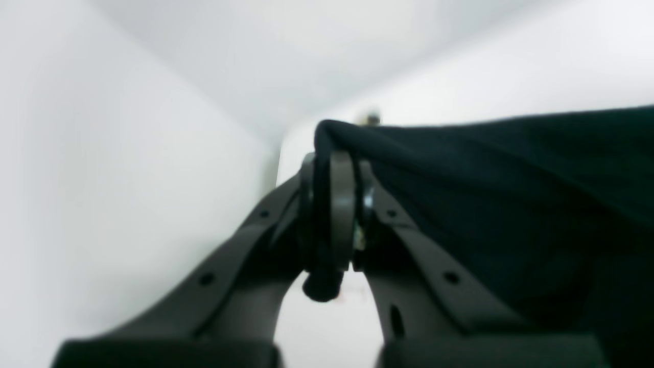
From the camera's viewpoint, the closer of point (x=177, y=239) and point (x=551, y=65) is point (x=551, y=65).
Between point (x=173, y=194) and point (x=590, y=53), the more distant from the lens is point (x=173, y=194).
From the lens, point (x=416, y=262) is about 6.7 cm away.
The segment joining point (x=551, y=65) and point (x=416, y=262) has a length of 52.2 cm.
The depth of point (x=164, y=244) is 54.6 cm.
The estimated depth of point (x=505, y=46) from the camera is 49.8 cm.
